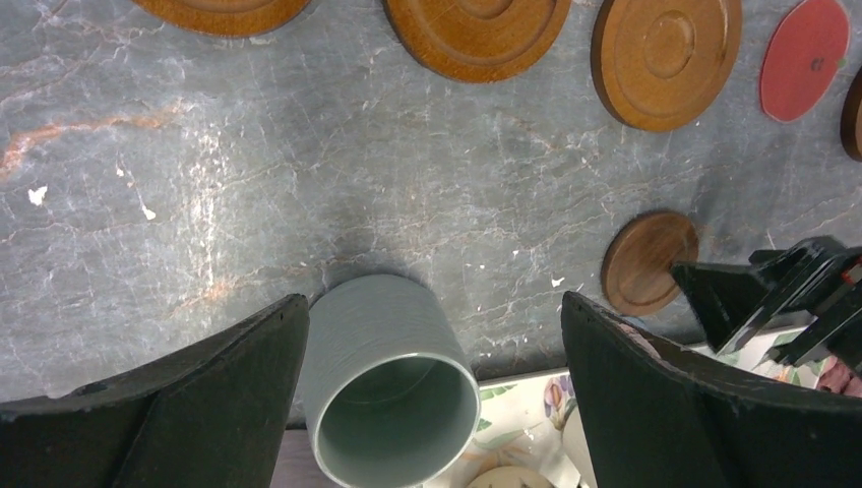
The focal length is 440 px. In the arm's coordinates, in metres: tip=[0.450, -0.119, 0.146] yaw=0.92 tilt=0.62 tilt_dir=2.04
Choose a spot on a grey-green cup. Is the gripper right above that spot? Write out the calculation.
Grey-green cup: pixel (387, 381)
Where the gripper would land: (369, 209)
Offset right in the image ≈ 0.006 m
Offset up in the image ≈ -0.126 m
Image right, in the arm's axes = (cos(yaw), sin(yaw)) = (cos(0.92), sin(0.92)) = (0.606, 0.796)
Image up, in the arm's axes = (-sin(yaw), cos(yaw)) = (-0.796, 0.606)
Move = offset right × image right + offset up × image up = 0.006 × (0.606, 0.796) + (-0.126) × (-0.796, 0.606) = (0.104, -0.072) m
New position = tip + move = (0.450, -0.119) + (0.104, -0.072) = (0.554, -0.191) m
Distance to move = √(0.104² + (-0.072)²) = 0.126 m
Lined up (within 0.02 m)? 0.126 ≥ 0.02, so no
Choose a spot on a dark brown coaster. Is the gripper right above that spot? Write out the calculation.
Dark brown coaster: pixel (654, 243)
Where the gripper would land: (369, 209)
Offset right in the image ≈ 0.217 m
Offset up in the image ≈ -0.044 m
Image right, in the arm's axes = (cos(yaw), sin(yaw)) = (cos(0.92), sin(0.92)) = (0.606, 0.796)
Image up, in the arm's axes = (-sin(yaw), cos(yaw)) = (-0.796, 0.606)
Move = offset right × image right + offset up × image up = 0.217 × (0.606, 0.796) + (-0.044) × (-0.796, 0.606) = (0.167, 0.146) m
New position = tip + move = (0.450, -0.119) + (0.167, 0.146) = (0.617, 0.027) m
Distance to move = √(0.167² + 0.146²) = 0.222 m
Lined up (within 0.02 m)? 0.222 ≥ 0.02, so no
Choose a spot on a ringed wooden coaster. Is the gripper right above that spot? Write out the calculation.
Ringed wooden coaster: pixel (477, 40)
Where the gripper would land: (369, 209)
Offset right in the image ≈ 0.064 m
Offset up in the image ≈ 0.095 m
Image right, in the arm's axes = (cos(yaw), sin(yaw)) = (cos(0.92), sin(0.92)) = (0.606, 0.796)
Image up, in the arm's axes = (-sin(yaw), cos(yaw)) = (-0.796, 0.606)
Move = offset right × image right + offset up × image up = 0.064 × (0.606, 0.796) + 0.095 × (-0.796, 0.606) = (-0.037, 0.109) m
New position = tip + move = (0.450, -0.119) + (-0.037, 0.109) = (0.413, -0.010) m
Distance to move = √((-0.037)² + 0.109²) = 0.115 m
Lined up (within 0.02 m)? 0.115 ≥ 0.02, so no
